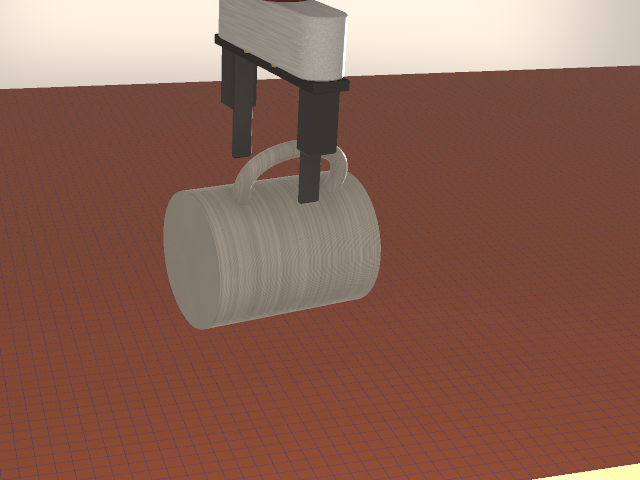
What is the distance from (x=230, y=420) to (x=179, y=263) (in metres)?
1.86

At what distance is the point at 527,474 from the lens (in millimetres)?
2377

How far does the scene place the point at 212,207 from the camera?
2.178 ft

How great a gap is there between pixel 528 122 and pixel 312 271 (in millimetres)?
4190

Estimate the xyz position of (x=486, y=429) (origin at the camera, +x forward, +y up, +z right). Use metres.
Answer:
(2.532, -0.402, 0.353)

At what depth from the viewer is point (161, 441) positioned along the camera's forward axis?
2433 millimetres

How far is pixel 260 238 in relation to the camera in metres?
0.67

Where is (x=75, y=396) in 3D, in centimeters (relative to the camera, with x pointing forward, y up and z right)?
(258.8, -33.9, -53.0)

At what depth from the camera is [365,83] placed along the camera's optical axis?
17.156ft

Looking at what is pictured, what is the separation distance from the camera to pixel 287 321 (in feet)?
9.77

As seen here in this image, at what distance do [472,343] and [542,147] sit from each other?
1.72 m

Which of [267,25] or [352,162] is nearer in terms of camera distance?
[267,25]

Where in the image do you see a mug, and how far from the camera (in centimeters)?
(270,243), 66.7 centimeters

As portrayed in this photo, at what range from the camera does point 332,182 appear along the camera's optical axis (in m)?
0.70

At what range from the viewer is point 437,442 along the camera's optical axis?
2475 mm

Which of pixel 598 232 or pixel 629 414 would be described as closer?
pixel 629 414

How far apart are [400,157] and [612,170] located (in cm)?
75.1

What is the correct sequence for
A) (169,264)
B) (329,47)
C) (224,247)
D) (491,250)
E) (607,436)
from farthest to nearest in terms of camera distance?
(491,250) > (607,436) > (169,264) > (224,247) > (329,47)
